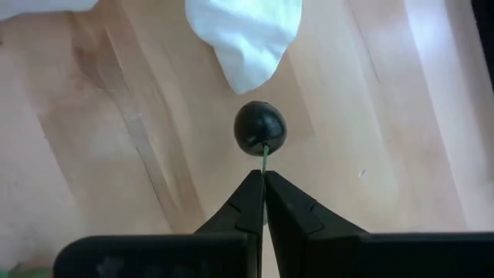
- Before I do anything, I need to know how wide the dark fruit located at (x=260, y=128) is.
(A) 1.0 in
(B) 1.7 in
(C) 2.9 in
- (A) 1.0 in
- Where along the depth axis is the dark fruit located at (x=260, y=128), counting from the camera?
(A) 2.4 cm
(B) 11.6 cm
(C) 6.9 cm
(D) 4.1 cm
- (B) 11.6 cm
